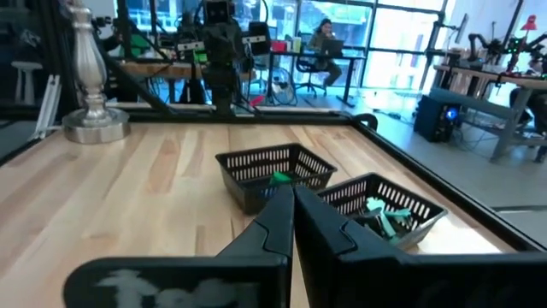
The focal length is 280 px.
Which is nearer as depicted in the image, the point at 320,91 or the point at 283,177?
the point at 283,177

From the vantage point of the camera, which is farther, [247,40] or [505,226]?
[247,40]

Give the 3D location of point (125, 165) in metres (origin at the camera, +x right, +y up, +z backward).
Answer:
(-0.258, -0.021, -0.485)

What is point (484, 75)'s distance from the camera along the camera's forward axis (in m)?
2.62

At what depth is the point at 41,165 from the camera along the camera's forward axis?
462mm

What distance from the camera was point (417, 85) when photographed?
162.37 inches

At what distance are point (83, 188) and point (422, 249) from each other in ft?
1.57

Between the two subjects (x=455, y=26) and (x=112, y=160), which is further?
(x=455, y=26)

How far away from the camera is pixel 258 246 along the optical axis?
0.203 feet

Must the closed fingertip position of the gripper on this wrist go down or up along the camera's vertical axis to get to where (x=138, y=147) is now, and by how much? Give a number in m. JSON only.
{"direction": "up", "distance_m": 0.031}

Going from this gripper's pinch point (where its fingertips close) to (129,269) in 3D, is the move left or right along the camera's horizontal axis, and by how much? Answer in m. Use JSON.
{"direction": "left", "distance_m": 0.028}

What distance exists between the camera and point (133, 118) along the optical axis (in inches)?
27.11

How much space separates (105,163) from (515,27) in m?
4.27

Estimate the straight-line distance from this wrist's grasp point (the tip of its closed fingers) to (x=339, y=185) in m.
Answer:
0.27

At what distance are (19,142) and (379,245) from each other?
0.70 meters

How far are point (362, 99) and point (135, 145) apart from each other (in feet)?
13.53

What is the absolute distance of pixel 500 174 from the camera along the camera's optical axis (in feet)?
8.59

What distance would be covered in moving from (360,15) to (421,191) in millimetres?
3926

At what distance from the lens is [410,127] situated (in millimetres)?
3760

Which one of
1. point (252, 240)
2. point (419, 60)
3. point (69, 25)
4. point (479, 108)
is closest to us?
point (252, 240)

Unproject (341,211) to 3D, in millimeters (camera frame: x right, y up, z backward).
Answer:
(95, -80, -385)

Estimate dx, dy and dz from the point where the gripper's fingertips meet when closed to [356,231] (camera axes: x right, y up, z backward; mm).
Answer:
(10, -1, 41)

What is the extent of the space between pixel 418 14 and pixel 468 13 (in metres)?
0.58

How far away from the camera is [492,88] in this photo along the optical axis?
3.11 meters

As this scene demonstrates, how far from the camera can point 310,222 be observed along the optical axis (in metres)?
0.08

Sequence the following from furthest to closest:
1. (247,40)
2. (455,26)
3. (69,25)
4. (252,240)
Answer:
(455,26), (69,25), (247,40), (252,240)

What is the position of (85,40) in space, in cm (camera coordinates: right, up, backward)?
(-35.0, 21.1, -51.6)
